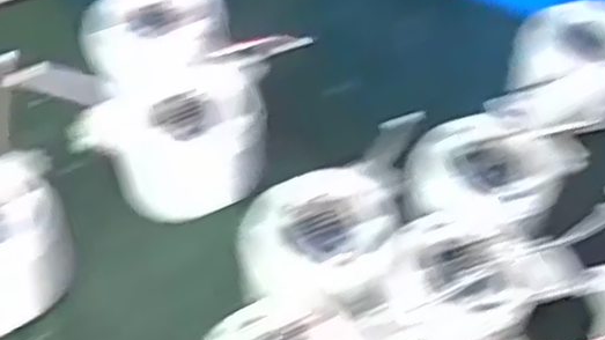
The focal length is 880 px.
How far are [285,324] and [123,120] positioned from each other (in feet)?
0.50

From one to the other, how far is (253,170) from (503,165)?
0.12 meters

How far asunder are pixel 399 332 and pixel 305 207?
0.07m

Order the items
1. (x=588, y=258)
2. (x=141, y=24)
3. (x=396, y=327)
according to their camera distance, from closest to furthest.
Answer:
(x=396, y=327), (x=588, y=258), (x=141, y=24)

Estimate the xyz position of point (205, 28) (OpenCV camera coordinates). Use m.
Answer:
(-0.052, -0.076, 0.468)

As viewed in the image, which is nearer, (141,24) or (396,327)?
(396,327)

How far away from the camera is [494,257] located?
0.38m

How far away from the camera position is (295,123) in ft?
2.15

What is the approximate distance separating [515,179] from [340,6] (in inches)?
9.72

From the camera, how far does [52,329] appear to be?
0.42m

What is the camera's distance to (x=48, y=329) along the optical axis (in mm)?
424

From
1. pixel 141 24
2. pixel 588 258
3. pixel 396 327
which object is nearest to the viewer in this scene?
pixel 396 327

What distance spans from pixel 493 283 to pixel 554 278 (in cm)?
4.1

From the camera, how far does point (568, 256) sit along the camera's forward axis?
0.41 meters

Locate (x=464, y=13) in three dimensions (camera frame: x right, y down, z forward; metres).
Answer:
(0.102, -0.098, 0.544)

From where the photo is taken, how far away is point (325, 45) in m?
0.63

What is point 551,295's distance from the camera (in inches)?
15.33

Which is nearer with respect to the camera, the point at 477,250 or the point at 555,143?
the point at 477,250

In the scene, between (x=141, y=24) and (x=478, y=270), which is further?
(x=141, y=24)

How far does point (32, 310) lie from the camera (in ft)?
1.33

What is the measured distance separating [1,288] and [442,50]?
309 millimetres

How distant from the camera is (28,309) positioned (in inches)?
15.85

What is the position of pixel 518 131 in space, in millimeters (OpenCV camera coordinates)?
(104, -19, 418)
